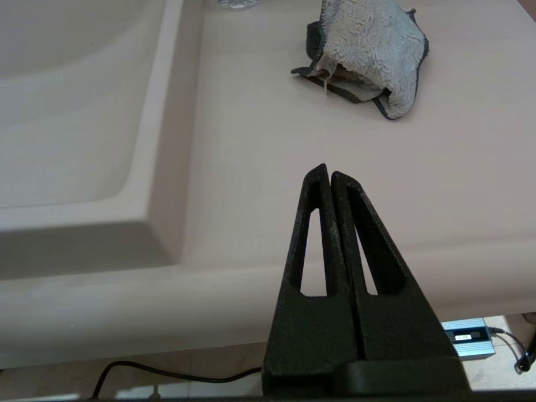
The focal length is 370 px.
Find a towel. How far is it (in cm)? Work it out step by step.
Position in the image: (365, 44)
Opposite edges: (316, 21), (419, 68)
Size in pixels = √((419 - 316)² + (68 - 21)²) = 113 px
Real size ≈ 9.5 cm
Distance = focal length × real size / size in pixels = 370 × 9.5 / 113 = 31.1 cm
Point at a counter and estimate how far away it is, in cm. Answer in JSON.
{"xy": [512, 177], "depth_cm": 28.3}
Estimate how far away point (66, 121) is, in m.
0.359
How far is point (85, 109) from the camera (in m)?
0.365
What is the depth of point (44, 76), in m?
0.411
